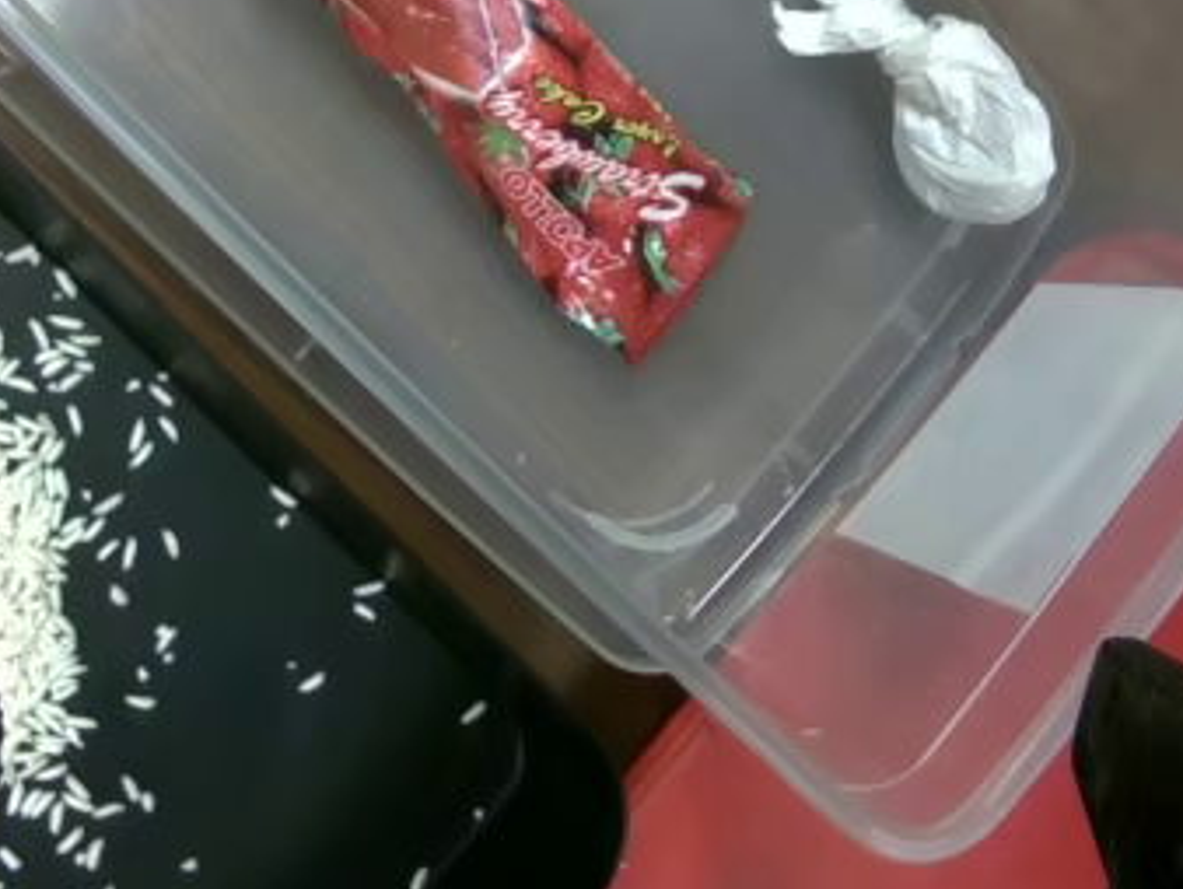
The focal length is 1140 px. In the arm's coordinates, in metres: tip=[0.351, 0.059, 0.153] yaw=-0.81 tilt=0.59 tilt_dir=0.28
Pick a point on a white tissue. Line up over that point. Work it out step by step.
White tissue: at (974, 148)
Where the gripper would land: (314, 495)
Error right in the picture ≈ 0.149 m
Error up in the picture ≈ 0.081 m
Picture right, in the arm's axes = (cos(yaw), sin(yaw)) = (cos(-0.81), sin(-0.81)) = (0.689, -0.724)
Picture up, in the arm's axes = (-sin(yaw), cos(yaw)) = (0.724, 0.689)
Move = error right × picture right + error up × picture up = 0.149 × (0.689, -0.724) + 0.081 × (0.724, 0.689) = (0.161, -0.052) m
Goal = tip + move = (0.351, 0.059) + (0.161, -0.052) = (0.512, 0.007) m
Distance to move = √(0.161² + (-0.052)²) = 0.169 m
Lined up before moving (within 0.02 m)? 0.169 ≥ 0.02, so no
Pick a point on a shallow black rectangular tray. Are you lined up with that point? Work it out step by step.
Shallow black rectangular tray: at (344, 789)
Where the gripper would land: (314, 495)
Error right in the picture ≈ 0.008 m
Error up in the picture ≈ -0.064 m
Picture right, in the arm's axes = (cos(yaw), sin(yaw)) = (cos(-0.81), sin(-0.81)) = (0.689, -0.724)
Picture up, in the arm's axes = (-sin(yaw), cos(yaw)) = (0.724, 0.689)
Move = error right × picture right + error up × picture up = 0.008 × (0.689, -0.724) + (-0.064) × (0.724, 0.689) = (-0.041, -0.050) m
Goal = tip + move = (0.351, 0.059) + (-0.041, -0.050) = (0.310, 0.009) m
Distance to move = √((-0.041)² + (-0.050)²) = 0.065 m
Lined up (within 0.02 m)? 0.065 ≥ 0.02, so no
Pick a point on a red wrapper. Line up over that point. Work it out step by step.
Red wrapper: at (617, 204)
Where the gripper would land: (314, 495)
Error right in the picture ≈ 0.065 m
Error up in the picture ≈ 0.065 m
Picture right, in the arm's axes = (cos(yaw), sin(yaw)) = (cos(-0.81), sin(-0.81)) = (0.689, -0.724)
Picture up, in the arm's axes = (-sin(yaw), cos(yaw)) = (0.724, 0.689)
Move = error right × picture right + error up × picture up = 0.065 × (0.689, -0.724) + 0.065 × (0.724, 0.689) = (0.092, -0.002) m
Goal = tip + move = (0.351, 0.059) + (0.092, -0.002) = (0.443, 0.057) m
Distance to move = √(0.092² + (-0.002)²) = 0.092 m
Lined up before moving (within 0.02 m)? 0.092 ≥ 0.02, so no
